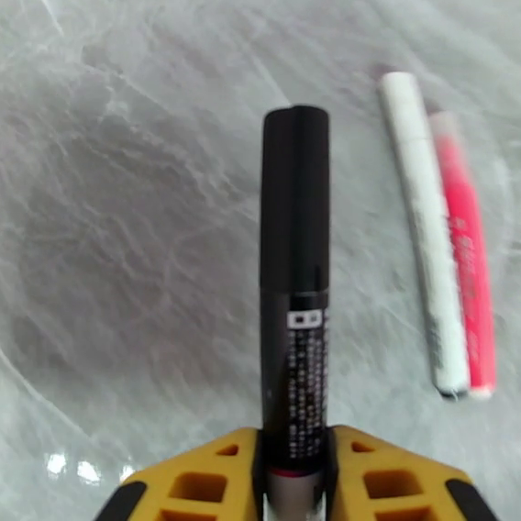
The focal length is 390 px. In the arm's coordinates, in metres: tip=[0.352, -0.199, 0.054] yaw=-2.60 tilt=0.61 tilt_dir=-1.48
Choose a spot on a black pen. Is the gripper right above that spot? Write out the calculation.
Black pen: pixel (295, 238)
Spot straight below the gripper: (307, 441)
Error right in the picture ≈ -0.008 m
Error up in the picture ≈ 0.050 m
Picture right, in the arm's axes = (cos(yaw), sin(yaw)) = (cos(-2.60), sin(-2.60)) = (-0.857, -0.516)
Picture up, in the arm's axes = (-sin(yaw), cos(yaw)) = (0.516, -0.857)
Move = error right · picture right + error up · picture up = -0.008 · (-0.857, -0.516) + 0.050 · (0.516, -0.857) = (0.033, -0.039) m
Goal = tip + move = (0.352, -0.199) + (0.033, -0.039) = (0.385, -0.238) m
Length of the move = √(0.033² + (-0.039)²) = 0.051 m
Lined up (within 0.02 m)? 0.051 ≥ 0.02, so no
